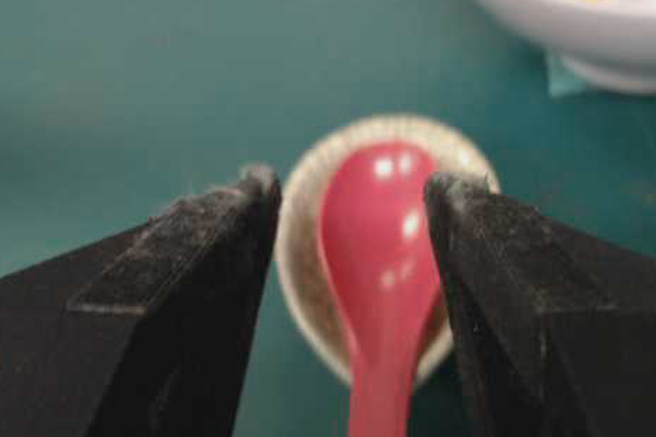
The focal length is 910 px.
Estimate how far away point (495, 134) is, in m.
0.307
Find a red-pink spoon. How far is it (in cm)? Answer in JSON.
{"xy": [377, 255], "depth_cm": 24.5}
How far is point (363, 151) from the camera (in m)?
0.272
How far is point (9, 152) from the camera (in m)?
0.330
